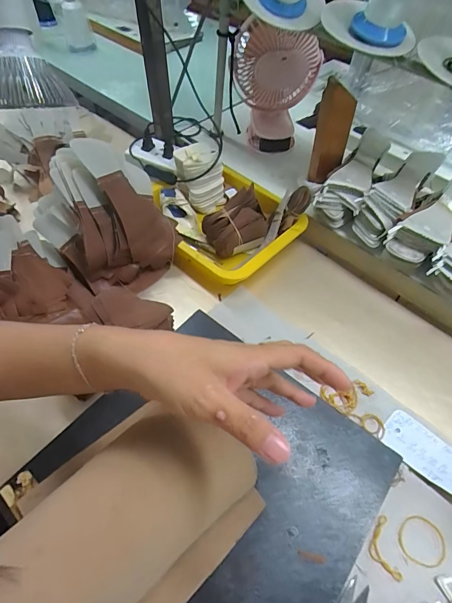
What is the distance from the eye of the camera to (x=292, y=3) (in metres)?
0.499

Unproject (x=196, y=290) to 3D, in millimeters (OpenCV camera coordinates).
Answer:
(-44, -17, 560)

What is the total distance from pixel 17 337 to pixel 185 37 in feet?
3.445

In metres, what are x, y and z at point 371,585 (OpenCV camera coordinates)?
(0.137, 0.266, 0.343)

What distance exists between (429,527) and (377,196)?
0.413 m

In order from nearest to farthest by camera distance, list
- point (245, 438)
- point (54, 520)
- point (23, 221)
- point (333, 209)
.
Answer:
point (245, 438) → point (54, 520) → point (333, 209) → point (23, 221)

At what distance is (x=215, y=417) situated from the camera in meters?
0.215

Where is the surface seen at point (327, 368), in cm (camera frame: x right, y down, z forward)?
(6.9, 4.5, 24.6)

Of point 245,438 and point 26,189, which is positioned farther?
point 26,189

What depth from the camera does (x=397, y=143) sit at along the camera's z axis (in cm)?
68.8

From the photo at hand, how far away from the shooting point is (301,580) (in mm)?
329

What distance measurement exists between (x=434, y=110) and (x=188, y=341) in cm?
68.4

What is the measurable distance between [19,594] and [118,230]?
1.298ft

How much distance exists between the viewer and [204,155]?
0.622 meters

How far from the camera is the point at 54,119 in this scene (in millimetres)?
656

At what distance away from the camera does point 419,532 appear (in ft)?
1.210

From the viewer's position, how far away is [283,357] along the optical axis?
0.793 feet

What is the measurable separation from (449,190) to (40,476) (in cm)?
63.3

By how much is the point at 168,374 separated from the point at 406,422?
1.122ft

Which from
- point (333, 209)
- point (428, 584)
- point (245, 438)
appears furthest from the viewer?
point (333, 209)

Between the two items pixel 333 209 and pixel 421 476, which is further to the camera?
pixel 333 209

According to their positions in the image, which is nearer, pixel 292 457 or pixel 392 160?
pixel 292 457

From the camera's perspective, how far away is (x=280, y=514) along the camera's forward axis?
358mm
